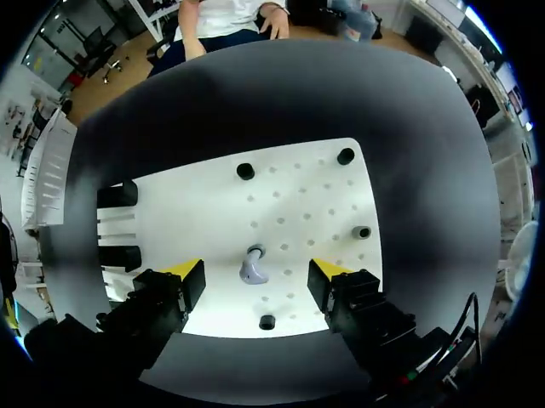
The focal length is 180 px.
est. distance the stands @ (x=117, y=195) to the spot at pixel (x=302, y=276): 7 in
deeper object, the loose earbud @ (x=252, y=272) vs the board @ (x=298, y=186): The board
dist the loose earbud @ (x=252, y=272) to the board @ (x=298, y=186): 3 in
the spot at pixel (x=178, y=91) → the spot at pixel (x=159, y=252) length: 7 in
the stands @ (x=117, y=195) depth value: 5 in
